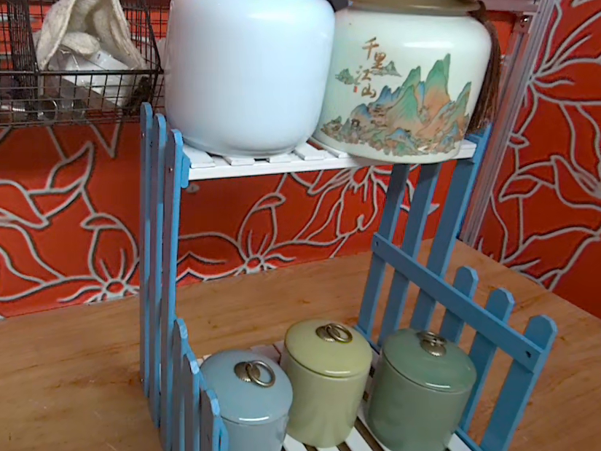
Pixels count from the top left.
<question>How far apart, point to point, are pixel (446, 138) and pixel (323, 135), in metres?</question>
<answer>It comes to 0.088 m.</answer>
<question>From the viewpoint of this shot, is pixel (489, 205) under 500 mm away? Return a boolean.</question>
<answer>False</answer>
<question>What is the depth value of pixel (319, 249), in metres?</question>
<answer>Its depth is about 0.888 m.</answer>
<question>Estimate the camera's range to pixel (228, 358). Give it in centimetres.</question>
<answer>It's roughly 41.2 cm from the lens.</answer>
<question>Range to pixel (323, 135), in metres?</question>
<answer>It's 0.405 m away.</answer>
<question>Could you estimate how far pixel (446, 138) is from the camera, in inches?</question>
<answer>15.7 in from the camera.</answer>
